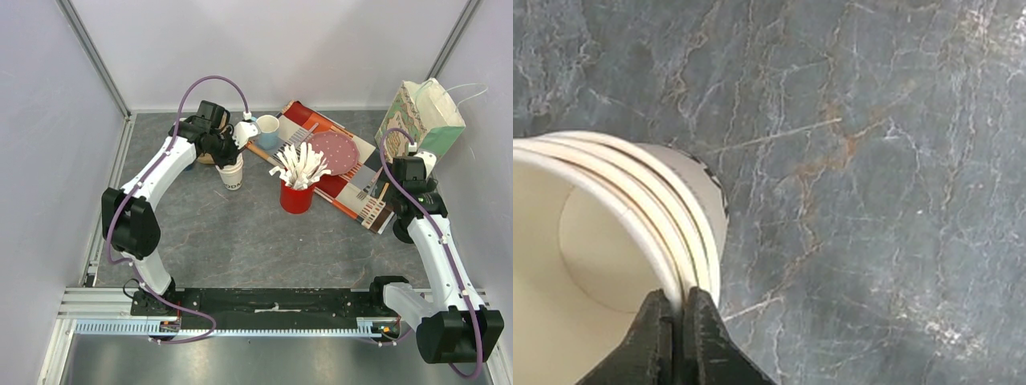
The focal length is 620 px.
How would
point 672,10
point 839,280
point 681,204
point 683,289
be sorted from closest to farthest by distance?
point 683,289, point 681,204, point 672,10, point 839,280

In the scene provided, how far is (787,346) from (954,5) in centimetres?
17.5

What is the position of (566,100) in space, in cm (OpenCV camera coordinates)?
(-9.7, -4.4, 29.0)

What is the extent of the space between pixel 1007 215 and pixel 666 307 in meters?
0.22

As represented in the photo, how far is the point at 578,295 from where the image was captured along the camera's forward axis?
0.20 meters

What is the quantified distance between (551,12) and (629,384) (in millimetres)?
240

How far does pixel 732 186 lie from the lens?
29.8 centimetres

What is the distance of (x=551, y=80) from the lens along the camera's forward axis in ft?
0.94

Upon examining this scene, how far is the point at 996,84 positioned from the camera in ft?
0.96

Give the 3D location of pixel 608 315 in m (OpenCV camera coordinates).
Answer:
(-0.054, 0.042, 0.205)

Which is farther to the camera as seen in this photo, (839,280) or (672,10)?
(839,280)

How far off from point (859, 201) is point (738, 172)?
5.9 cm

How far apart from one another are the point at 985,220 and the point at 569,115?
20.2 centimetres

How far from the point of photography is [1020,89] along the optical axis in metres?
0.29

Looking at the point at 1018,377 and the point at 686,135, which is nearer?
the point at 686,135

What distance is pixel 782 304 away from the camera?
12.15 inches

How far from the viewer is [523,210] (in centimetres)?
18.6

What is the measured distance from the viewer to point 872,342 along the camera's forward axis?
12.30 inches

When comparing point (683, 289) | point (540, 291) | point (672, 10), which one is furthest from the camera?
point (672, 10)

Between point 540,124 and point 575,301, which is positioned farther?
point 540,124

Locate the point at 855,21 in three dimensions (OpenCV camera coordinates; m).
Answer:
(0.037, -0.076, 0.287)

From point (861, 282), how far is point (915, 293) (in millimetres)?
26

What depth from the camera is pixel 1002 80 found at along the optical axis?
0.960 ft
